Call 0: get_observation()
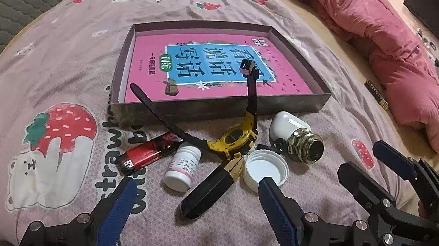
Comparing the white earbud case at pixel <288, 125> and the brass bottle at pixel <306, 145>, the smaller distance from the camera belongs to the brass bottle.
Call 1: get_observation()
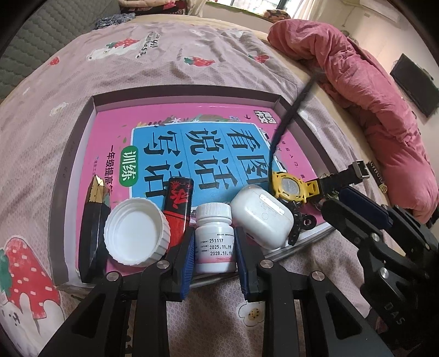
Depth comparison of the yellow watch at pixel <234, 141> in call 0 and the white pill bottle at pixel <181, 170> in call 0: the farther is the yellow watch.
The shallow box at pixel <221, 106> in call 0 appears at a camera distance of 21.2 centimetres.
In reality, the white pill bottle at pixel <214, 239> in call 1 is 2.6 centimetres wide.
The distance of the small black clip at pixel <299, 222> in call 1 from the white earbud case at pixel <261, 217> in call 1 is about 4.4 centimetres.
